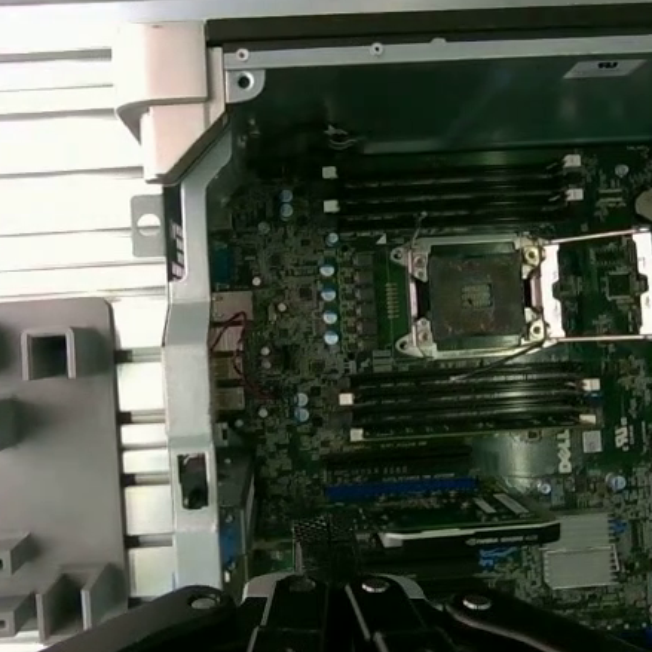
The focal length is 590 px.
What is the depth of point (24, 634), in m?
0.365
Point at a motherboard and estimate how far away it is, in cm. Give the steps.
Position in the image: (456, 337)
Endpoints: (452, 155), (463, 581)
Size in the image = √((463 - 452)² + (581 - 155)²) = 426 px
Physical size ≈ 26.3 cm
Depth = focal length · physical size / size in the image = 590 · 26.3 / 426 = 36.4 cm
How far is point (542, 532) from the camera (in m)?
0.294
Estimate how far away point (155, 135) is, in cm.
21.7
